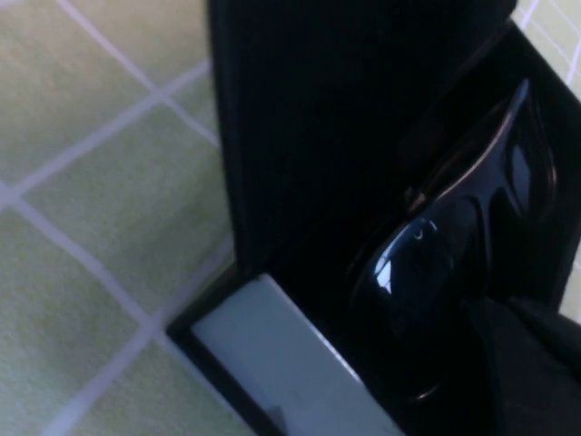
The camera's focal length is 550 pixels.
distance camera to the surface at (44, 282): 4.2 inches
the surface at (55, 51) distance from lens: 5.2 inches
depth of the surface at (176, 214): 5.1 inches
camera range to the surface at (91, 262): 4.5 inches
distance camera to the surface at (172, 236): 5.0 inches
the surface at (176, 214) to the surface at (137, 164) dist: 0.6 inches
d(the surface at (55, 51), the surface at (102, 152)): 1.1 inches
